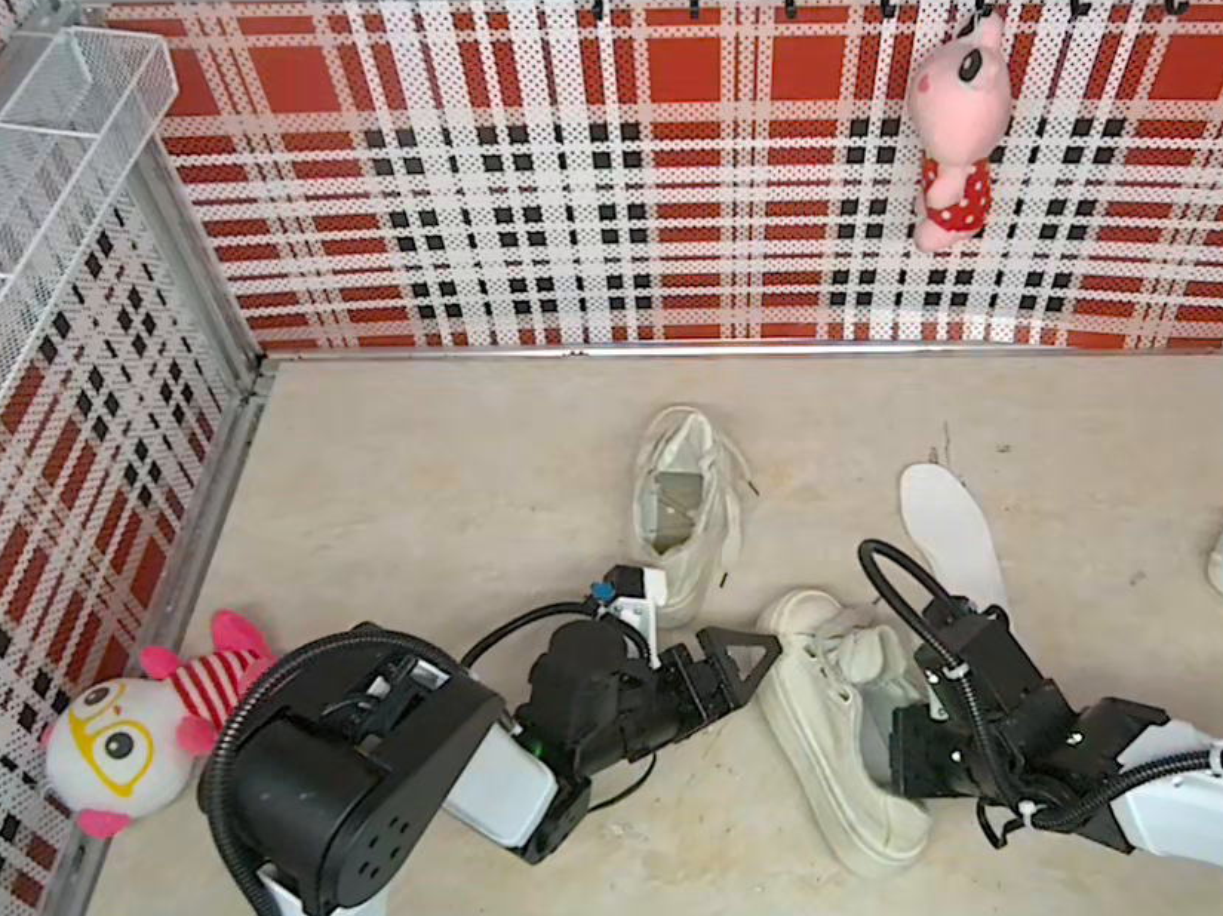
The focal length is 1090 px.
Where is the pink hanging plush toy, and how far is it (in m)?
(961, 89), 0.921 m
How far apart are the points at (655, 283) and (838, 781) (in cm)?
62.0
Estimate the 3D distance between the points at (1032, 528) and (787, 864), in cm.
42.9
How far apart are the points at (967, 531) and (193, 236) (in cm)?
85.2
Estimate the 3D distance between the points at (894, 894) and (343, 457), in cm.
70.9
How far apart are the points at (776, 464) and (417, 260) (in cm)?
45.5
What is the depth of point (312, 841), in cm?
49.8
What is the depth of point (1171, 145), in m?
1.085
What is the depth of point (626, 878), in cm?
87.0
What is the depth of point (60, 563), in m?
0.946
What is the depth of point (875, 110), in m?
1.055
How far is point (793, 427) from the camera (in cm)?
116.7
